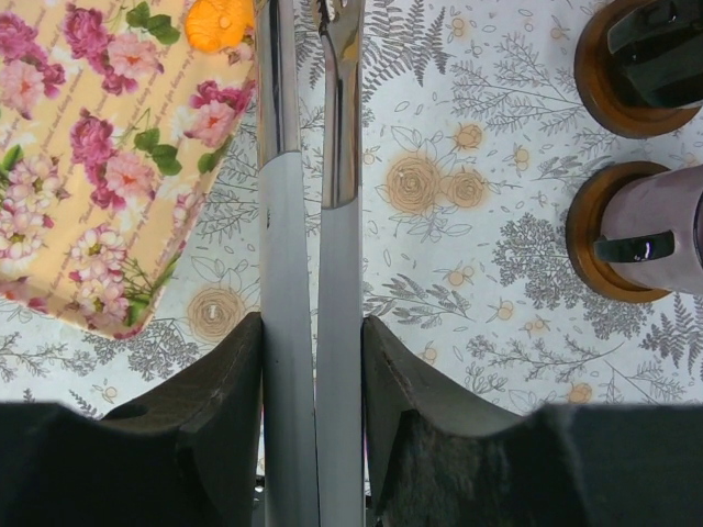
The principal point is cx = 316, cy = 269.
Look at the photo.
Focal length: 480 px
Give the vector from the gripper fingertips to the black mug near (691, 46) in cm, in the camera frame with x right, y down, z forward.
(22.1, -14.9, 12.7)

